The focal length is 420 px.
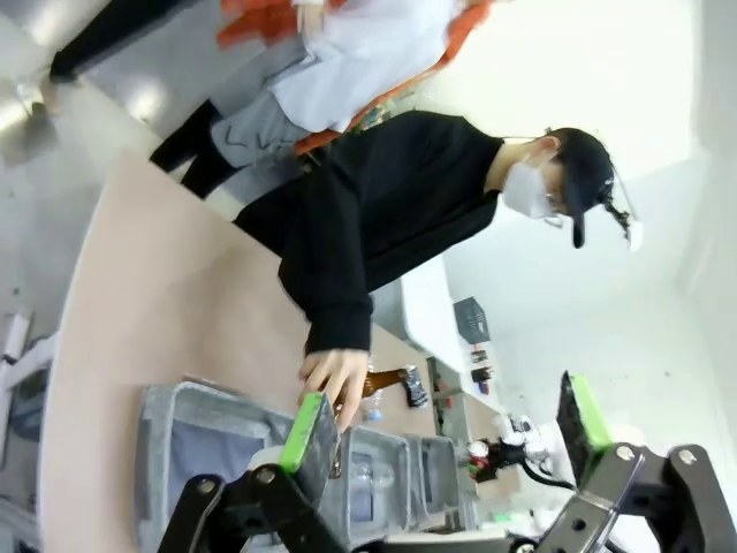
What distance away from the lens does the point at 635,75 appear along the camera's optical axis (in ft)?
5.96

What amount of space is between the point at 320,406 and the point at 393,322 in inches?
56.21

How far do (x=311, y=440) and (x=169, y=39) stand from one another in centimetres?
209.9

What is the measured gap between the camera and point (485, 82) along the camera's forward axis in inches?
80.13

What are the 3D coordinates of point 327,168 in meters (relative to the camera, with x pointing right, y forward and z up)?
(-0.073, 0.727, 0.204)

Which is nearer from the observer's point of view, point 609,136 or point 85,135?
point 85,135

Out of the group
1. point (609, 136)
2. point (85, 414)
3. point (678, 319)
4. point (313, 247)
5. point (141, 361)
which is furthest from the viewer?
point (678, 319)

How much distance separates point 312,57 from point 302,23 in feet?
0.38

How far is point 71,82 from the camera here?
130.7 cm

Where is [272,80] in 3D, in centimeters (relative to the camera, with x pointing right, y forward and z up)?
(-30.7, 120.0, 64.5)

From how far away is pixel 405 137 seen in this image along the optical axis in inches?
30.76

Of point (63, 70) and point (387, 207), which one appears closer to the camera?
point (387, 207)

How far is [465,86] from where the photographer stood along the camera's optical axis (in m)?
2.07

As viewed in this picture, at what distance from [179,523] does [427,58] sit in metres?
1.33

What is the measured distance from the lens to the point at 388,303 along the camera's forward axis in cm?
158.6

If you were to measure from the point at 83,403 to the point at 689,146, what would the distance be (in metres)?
3.21

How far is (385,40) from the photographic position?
1071 millimetres

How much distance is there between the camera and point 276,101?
1210 mm

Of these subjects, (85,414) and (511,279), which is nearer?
(85,414)

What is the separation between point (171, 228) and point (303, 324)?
0.36 meters

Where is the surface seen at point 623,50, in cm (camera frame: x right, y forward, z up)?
(138.4, 171.2, 126.3)

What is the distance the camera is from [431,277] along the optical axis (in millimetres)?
1947

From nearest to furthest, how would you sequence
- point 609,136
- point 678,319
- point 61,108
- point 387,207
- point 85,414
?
point 85,414 → point 387,207 → point 61,108 → point 609,136 → point 678,319
